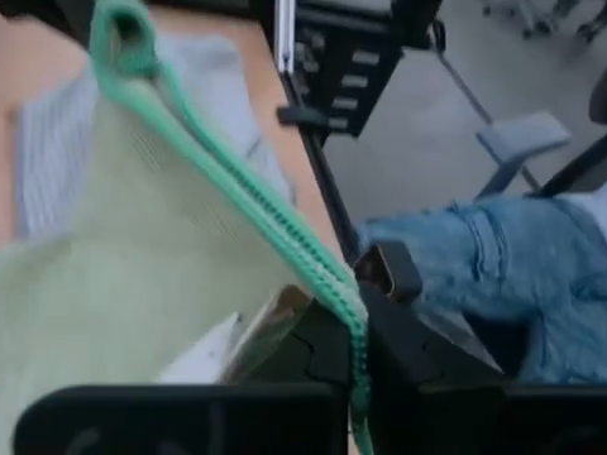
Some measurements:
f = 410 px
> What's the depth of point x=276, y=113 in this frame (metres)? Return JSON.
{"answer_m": 0.45}
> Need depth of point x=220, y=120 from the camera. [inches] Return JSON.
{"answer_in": 16}
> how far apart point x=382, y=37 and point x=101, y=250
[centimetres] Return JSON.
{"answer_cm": 50}
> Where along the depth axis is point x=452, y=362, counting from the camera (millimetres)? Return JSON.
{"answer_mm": 63}
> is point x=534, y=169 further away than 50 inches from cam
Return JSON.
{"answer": true}
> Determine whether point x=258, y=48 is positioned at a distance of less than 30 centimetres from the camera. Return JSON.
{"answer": false}
